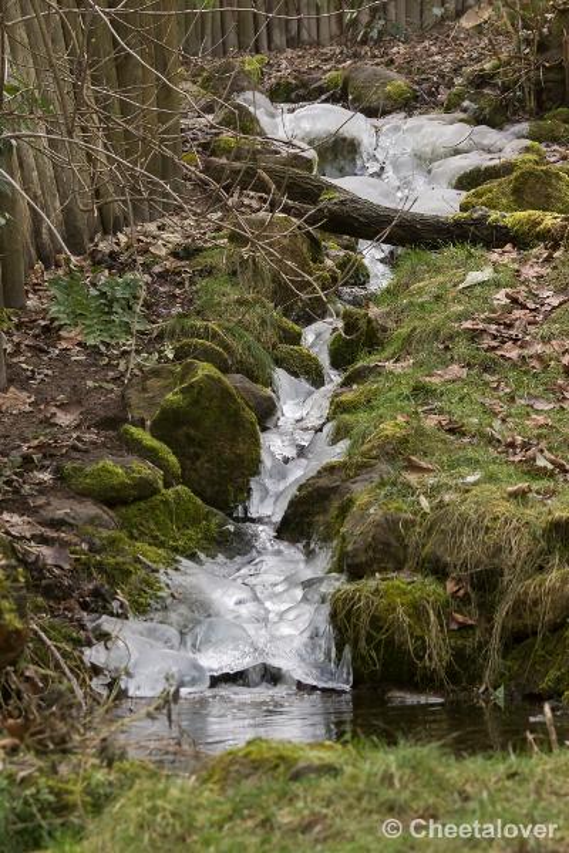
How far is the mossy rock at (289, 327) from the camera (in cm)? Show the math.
Edges: (276, 311), (300, 344)
Actual size ~ 33.5 cm
Size in pixels = sqrt((300 - 276)**2 + (344 - 311)**2) = 41 px
Focal length ~ 1390 px
Depth = focal length * actual size / size in pixels = 1390 * 33.5 / 41 = 1135.7 cm
